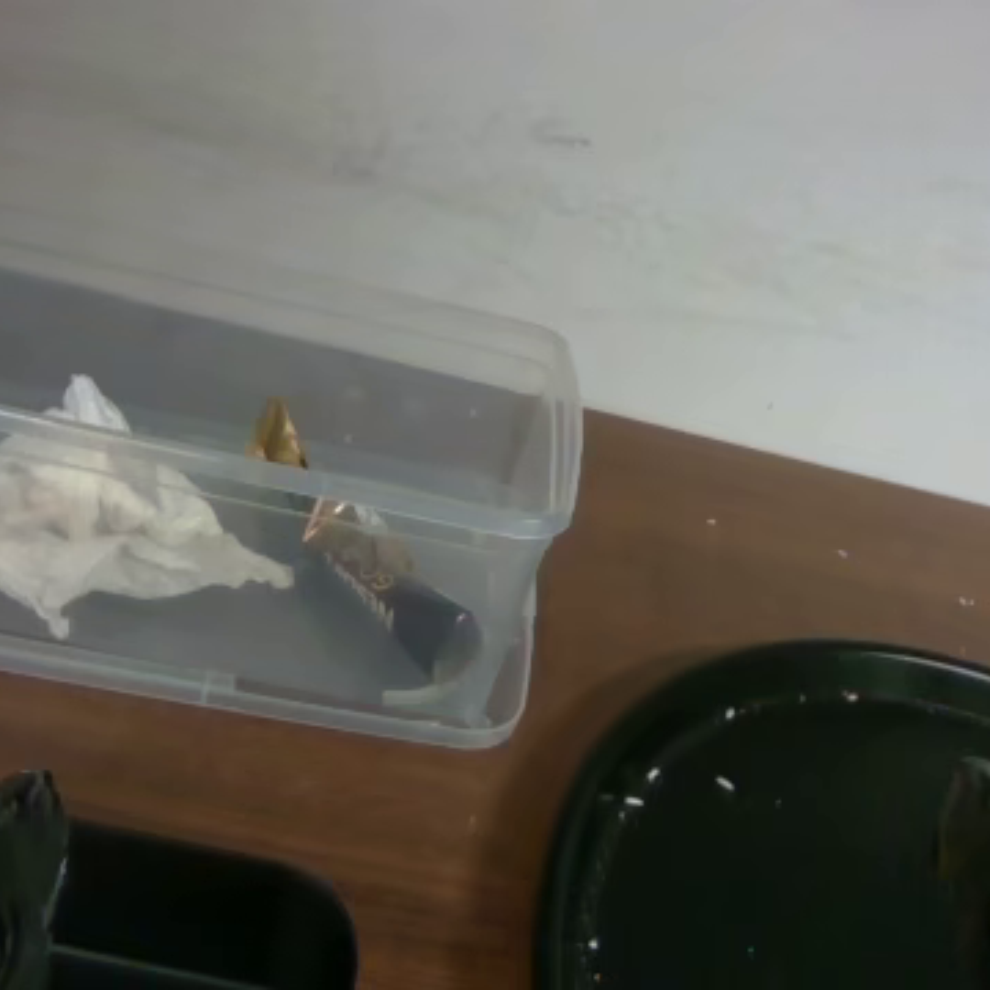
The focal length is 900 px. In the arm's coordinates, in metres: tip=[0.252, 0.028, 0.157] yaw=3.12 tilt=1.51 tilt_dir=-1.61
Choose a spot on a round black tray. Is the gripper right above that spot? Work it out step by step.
Round black tray: pixel (743, 867)
Spot straight below the gripper: below the picture
Error right in the picture ≈ 0.123 m
Error up in the picture ≈ 0.141 m
Picture right, in the arm's axes = (cos(yaw), sin(yaw)) = (cos(3.12), sin(3.12)) = (-1.000, 0.022)
Picture up, in the arm's axes = (-sin(yaw), cos(yaw)) = (-0.022, -1.000)
Move = error right × picture right + error up × picture up = 0.123 × (-1.000, 0.022) + 0.141 × (-0.022, -1.000) = (-0.126, -0.138) m
New position = tip + move = (0.252, 0.028) + (-0.126, -0.138) = (0.126, -0.110) m
Length of the move = √((-0.126)² + (-0.138)²) = 0.187 m
Lined up (within 0.02 m)? 0.187 ≥ 0.02, so no
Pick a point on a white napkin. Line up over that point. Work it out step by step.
White napkin: pixel (59, 521)
Spot straight below the gripper: below the picture
Error right in the picture ≈ -0.133 m
Error up in the picture ≈ 0.196 m
Picture right, in the arm's axes = (cos(yaw), sin(yaw)) = (cos(3.12), sin(3.12)) = (-1.000, 0.022)
Picture up, in the arm's axes = (-sin(yaw), cos(yaw)) = (-0.022, -1.000)
Move = error right × picture right + error up × picture up = -0.133 × (-1.000, 0.022) + 0.196 × (-0.022, -1.000) = (0.129, -0.199) m
New position = tip + move = (0.252, 0.028) + (0.129, -0.199) = (0.381, -0.171) m
Length of the move = √(0.129² + (-0.199)²) = 0.237 m
Lined up before the move (within 0.02 m)? 0.237 ≥ 0.02, so no
